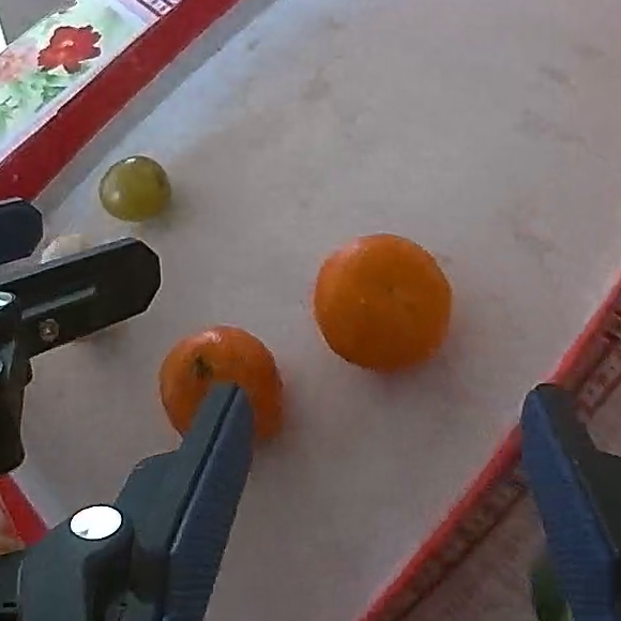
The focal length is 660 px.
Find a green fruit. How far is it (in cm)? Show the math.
Pixel: (131, 188)
Opposite edges: (134, 156), (134, 222)
Size in pixels = 222 − 156 = 66 px
True size ≈ 2.3 cm
Distance = focal length × true size / size in pixels = 660 × 2.3 / 66 = 23.0 cm
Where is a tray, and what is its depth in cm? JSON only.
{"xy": [488, 73], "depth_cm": 23.6}
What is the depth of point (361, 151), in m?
0.227
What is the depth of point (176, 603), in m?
0.069
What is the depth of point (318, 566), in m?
0.156
